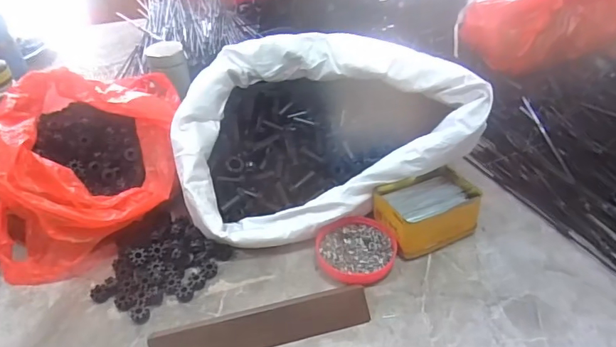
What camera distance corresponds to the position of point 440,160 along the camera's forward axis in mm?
559

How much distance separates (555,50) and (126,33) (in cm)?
94.4

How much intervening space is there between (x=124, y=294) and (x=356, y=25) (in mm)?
719

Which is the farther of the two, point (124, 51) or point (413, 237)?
point (124, 51)

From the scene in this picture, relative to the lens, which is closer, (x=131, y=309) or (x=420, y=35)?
(x=131, y=309)

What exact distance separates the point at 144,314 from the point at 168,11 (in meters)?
0.938

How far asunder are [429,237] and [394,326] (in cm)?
11.8

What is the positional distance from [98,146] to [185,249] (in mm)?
235

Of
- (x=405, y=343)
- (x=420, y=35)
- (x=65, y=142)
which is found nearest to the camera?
(x=405, y=343)

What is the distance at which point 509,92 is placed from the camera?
76.2 centimetres

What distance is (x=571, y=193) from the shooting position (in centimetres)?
60.1

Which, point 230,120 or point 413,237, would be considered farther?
point 230,120

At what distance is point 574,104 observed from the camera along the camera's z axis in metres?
0.699

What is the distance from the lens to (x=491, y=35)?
28.88 inches

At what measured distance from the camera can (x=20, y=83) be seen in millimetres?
652

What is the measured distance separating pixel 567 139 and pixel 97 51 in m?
0.984

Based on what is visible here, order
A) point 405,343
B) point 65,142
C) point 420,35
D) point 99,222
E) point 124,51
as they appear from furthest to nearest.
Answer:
1. point 124,51
2. point 420,35
3. point 65,142
4. point 99,222
5. point 405,343

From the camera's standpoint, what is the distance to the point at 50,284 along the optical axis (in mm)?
538

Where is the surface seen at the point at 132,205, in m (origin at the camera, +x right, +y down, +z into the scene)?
(-0.214, 0.039, 0.568)

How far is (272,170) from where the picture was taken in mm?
619

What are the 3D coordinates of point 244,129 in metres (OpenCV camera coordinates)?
(-0.094, -0.064, 0.687)

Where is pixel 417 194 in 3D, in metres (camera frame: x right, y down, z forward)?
(0.137, 0.026, 0.583)

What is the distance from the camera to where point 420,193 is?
58.3cm
